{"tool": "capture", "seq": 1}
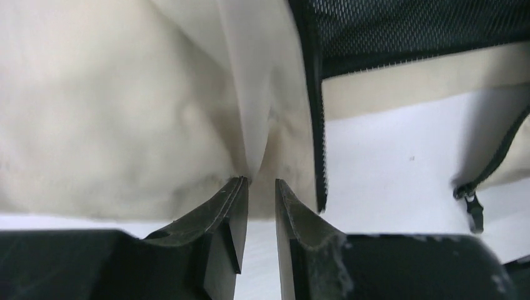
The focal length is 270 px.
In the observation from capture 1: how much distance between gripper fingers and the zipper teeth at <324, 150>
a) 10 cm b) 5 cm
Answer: b
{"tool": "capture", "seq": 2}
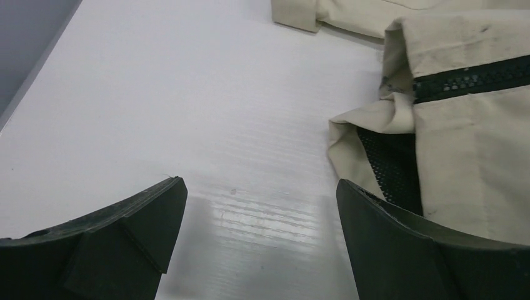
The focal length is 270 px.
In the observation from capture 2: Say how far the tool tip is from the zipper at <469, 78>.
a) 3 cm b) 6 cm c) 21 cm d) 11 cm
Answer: d
